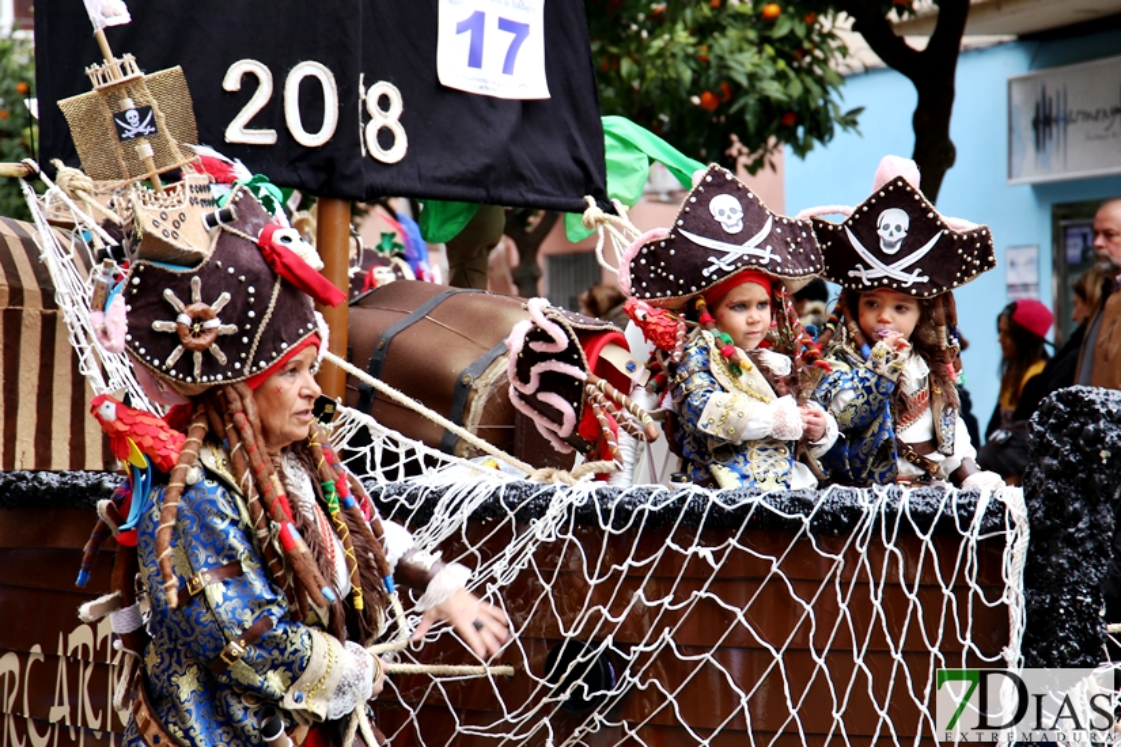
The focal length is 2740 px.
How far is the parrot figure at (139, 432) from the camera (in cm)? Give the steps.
Endpoints: (90, 410), (181, 450)
Physical size ~ 17.7 cm
Size in the image = sqrt((181 - 90)**2 + (450 - 410)**2) = 99 px
Distance from the camera = focal length * physical size / size in the image = 2740 * 17.7 / 99 = 489.9 cm
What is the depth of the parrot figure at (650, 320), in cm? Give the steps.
Endpoints: (623, 308), (678, 328)
Physical size ~ 15.8 cm
Size in the image = sqrt((678 - 623)**2 + (328 - 308)**2) = 59 px
Distance from the camera = focal length * physical size / size in the image = 2740 * 15.8 / 59 = 733.8 cm
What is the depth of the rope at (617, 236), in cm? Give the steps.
Endpoints: (587, 195), (617, 272)
Physical size ~ 26.1 cm
Size in the image = sqrt((617 - 587)**2 + (272 - 195)**2) = 83 px
Distance from the camera = focal length * physical size / size in the image = 2740 * 26.1 / 83 = 861.6 cm
